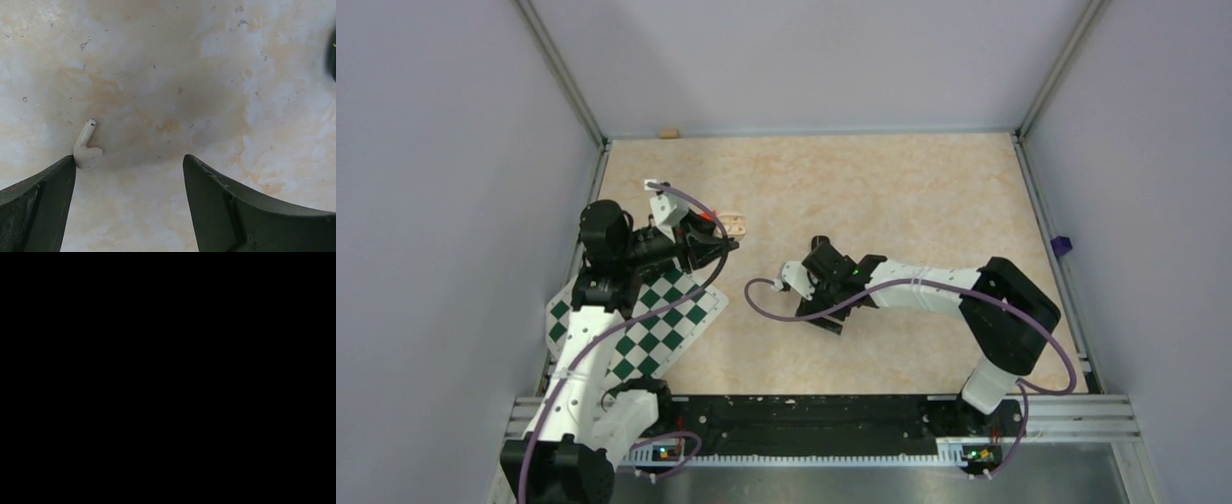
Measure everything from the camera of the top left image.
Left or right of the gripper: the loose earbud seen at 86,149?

left

